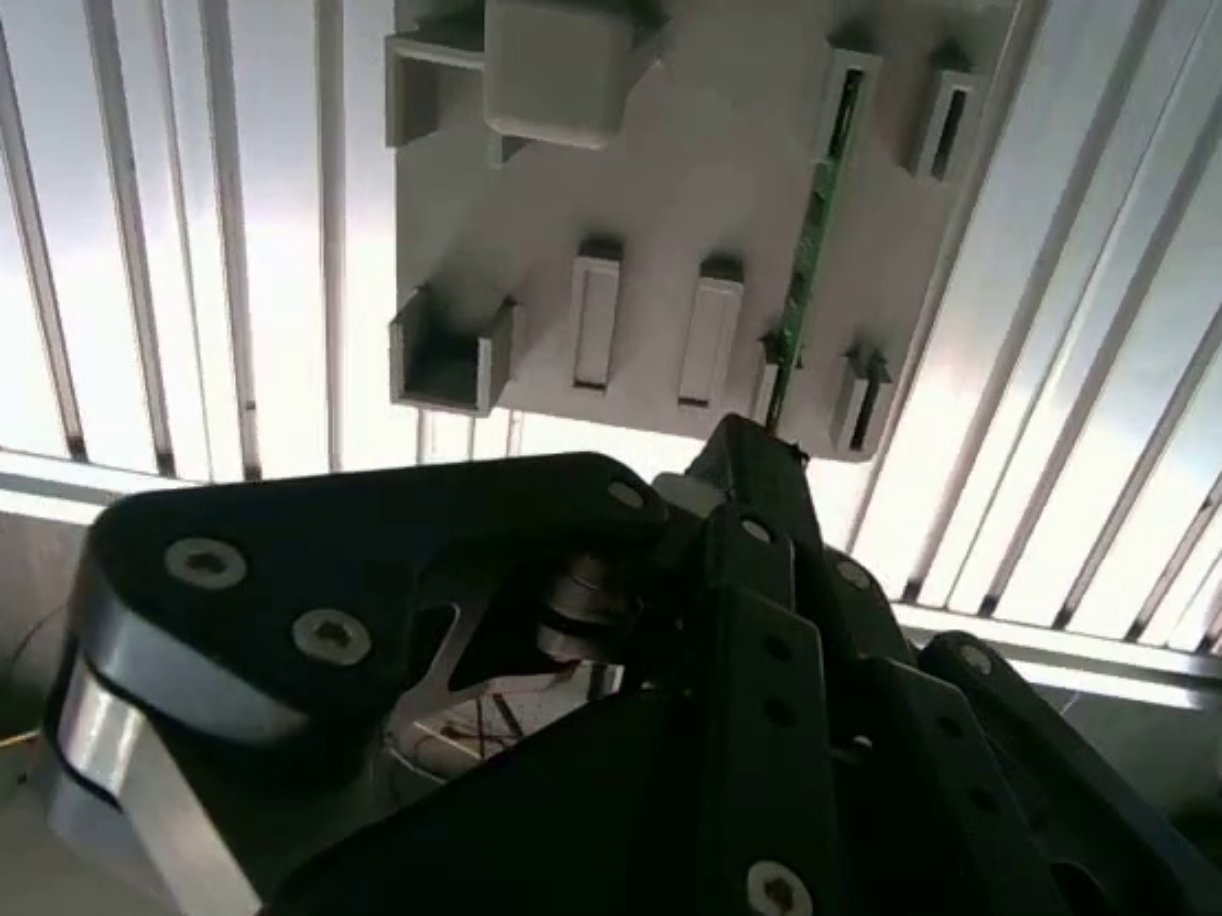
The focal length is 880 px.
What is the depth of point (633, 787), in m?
0.078
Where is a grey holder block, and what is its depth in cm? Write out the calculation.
Pixel: (443, 368)
Endpoints: (390, 340), (509, 362)
Size in pixels = √((509 - 390)² + (362 - 340)²) = 121 px
Physical size ≈ 4.4 cm
Distance from the camera = focal length × physical size / size in pixels = 880 × 4.4 / 121 = 32.0 cm
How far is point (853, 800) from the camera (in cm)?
9.3
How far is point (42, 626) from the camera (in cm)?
45.7
